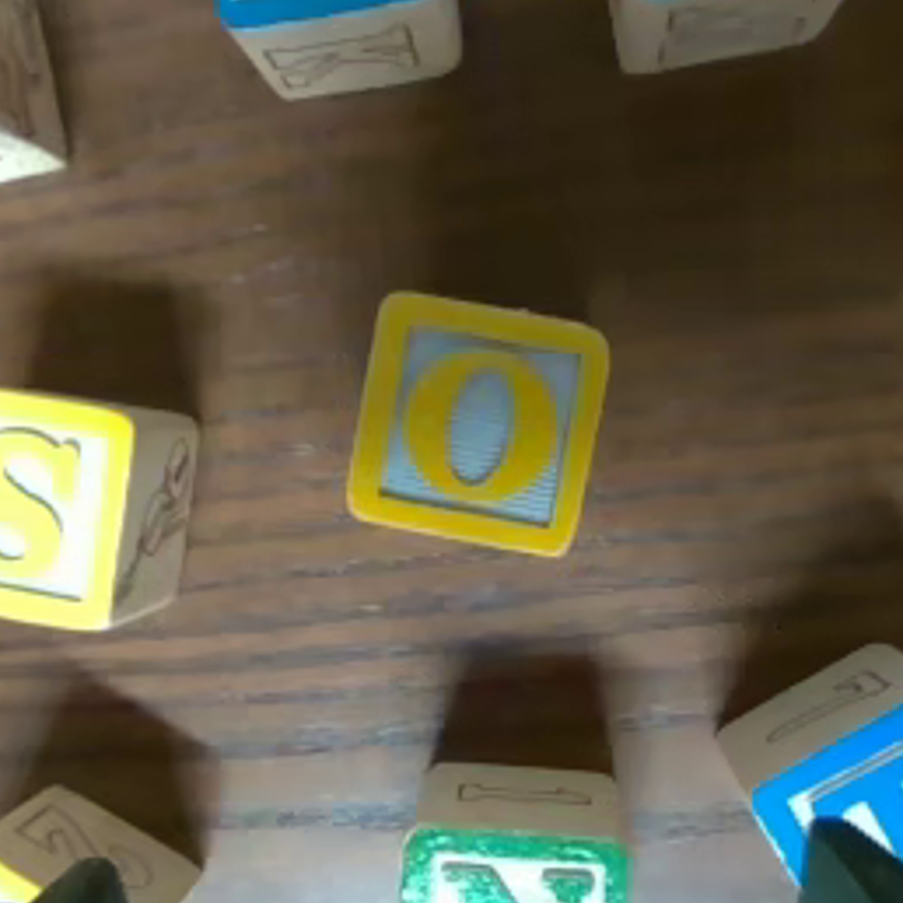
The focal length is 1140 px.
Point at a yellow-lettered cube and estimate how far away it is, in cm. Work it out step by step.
Position in the image: (488, 376)
Endpoints: (361, 403), (592, 445)
Apparent span = √((592 − 361)² + (445 − 403)²) = 235 px
Actual span ≈ 3.0 cm
Depth = focal length × actual span ÷ apparent span = 1140 × 3.0 ÷ 235 = 14.6 cm
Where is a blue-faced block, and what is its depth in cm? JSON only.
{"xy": [869, 747], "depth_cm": 14.2}
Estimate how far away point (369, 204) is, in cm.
17.4
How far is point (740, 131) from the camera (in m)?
0.17
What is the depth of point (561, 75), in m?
0.17
